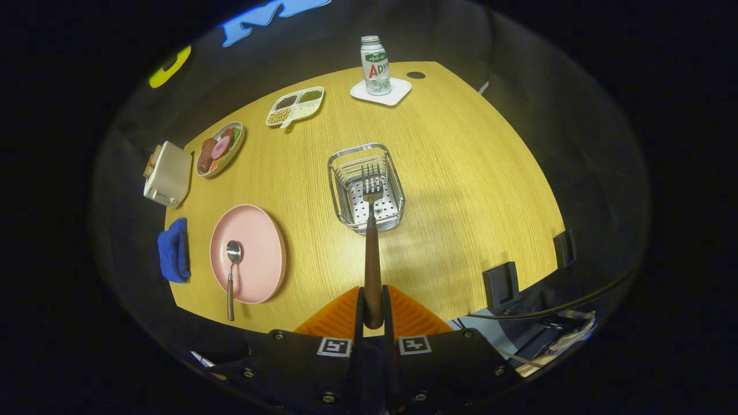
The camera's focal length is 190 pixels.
Please report the distance between the lens and pixel (437, 338). approx. 2.5 inches
depth from camera for the divided dish approx. 15.9 inches
how far is pixel (221, 159) from pixel (313, 138) in real life approx. 10.3 inches
Locate a spoon and estimate the distance from the camera (inches). (232, 270), 10.9 inches
Where in the image do you see the pink plate, and how far from the camera (in inches)? (260, 252), 11.5 inches
